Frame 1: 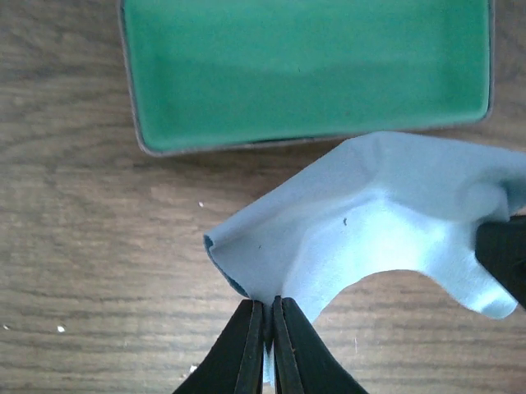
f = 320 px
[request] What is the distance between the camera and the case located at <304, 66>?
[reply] Approximately 6.0 inches.
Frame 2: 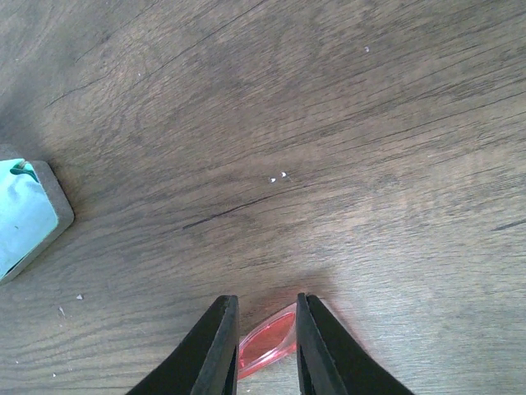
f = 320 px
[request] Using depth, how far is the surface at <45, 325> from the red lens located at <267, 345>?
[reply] Approximately 10.4 inches.
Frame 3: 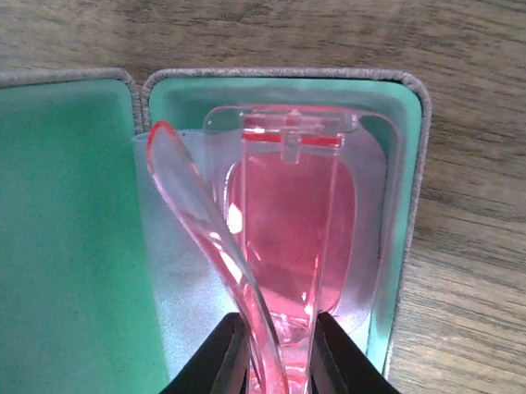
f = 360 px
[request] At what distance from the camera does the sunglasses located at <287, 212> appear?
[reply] Approximately 3.6 inches.
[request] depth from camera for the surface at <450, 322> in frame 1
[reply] Approximately 7.3 inches.
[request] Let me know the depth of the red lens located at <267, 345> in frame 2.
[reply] Approximately 8.7 inches.
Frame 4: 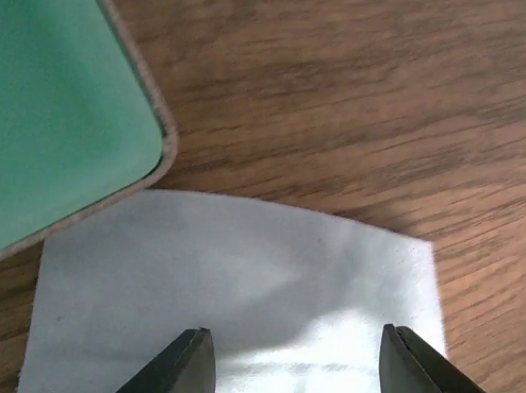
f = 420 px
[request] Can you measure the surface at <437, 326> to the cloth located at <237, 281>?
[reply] Approximately 2.5 inches.
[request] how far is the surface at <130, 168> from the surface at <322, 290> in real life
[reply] Approximately 2.3 inches.
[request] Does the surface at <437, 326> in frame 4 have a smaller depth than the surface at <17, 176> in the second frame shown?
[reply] Yes.
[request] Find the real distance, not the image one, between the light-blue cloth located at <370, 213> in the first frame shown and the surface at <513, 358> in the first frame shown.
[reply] Approximately 6.4 inches.
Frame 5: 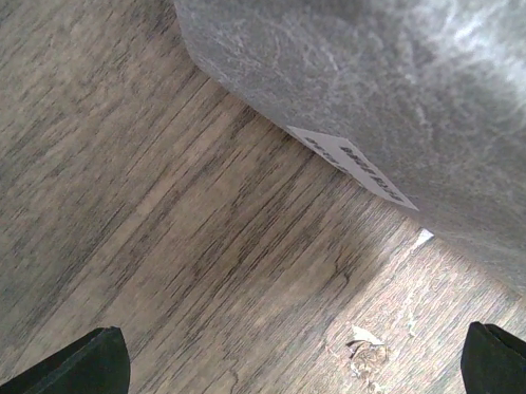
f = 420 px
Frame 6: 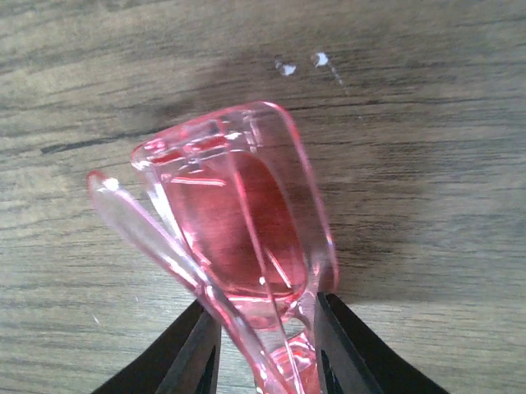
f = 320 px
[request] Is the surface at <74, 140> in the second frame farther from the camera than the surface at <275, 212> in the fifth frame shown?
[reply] Yes.
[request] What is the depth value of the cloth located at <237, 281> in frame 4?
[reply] Approximately 3.9 inches.
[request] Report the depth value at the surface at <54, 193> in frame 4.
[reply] Approximately 3.1 inches.
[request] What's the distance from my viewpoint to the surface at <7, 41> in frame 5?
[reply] Approximately 4.3 inches.
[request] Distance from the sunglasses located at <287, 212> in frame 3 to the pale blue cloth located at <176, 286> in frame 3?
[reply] Approximately 1.6 inches.
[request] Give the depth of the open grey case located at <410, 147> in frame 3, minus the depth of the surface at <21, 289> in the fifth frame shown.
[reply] -1.4 inches.
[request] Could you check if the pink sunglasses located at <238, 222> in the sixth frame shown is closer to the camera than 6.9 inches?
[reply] Yes.
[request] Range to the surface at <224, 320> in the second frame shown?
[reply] Approximately 3.0 inches.
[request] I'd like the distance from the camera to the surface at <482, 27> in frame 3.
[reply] Approximately 3.1 inches.
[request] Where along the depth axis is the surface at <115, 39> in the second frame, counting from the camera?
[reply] Approximately 9.4 inches.
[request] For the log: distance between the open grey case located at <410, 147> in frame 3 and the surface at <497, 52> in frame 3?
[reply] Approximately 1.1 inches.
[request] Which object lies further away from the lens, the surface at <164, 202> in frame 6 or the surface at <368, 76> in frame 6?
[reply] The surface at <164, 202> in frame 6.
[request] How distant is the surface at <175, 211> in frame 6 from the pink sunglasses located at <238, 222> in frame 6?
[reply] Approximately 0.8 inches.
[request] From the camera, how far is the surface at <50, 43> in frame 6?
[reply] Approximately 3.4 inches.
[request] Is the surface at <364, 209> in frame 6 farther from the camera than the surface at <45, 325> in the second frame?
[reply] No.
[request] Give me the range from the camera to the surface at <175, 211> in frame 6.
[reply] Approximately 3.9 inches.
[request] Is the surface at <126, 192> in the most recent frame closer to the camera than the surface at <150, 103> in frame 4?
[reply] No.
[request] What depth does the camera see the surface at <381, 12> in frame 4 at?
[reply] Approximately 4.0 inches.
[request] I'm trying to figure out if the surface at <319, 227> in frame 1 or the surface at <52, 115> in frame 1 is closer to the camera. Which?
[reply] The surface at <319, 227> in frame 1.
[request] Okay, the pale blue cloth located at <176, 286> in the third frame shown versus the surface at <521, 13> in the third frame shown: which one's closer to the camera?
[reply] The surface at <521, 13> in the third frame shown.
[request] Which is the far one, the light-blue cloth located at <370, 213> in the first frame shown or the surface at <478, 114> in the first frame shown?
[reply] The surface at <478, 114> in the first frame shown.
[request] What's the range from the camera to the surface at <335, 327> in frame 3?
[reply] Approximately 3.2 inches.
